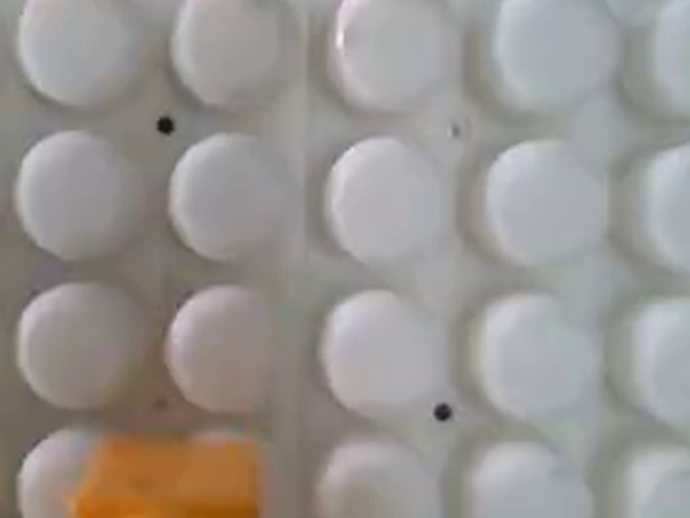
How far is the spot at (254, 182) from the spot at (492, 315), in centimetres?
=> 5.6cm or so.
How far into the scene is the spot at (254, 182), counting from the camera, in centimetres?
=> Approximately 19.3cm.
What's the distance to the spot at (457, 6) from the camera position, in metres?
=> It's 0.201m away.
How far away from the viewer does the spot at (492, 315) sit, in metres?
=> About 0.199m from the camera.
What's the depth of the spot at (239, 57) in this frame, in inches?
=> Estimated at 7.5in.
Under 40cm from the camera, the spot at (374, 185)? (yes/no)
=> Yes
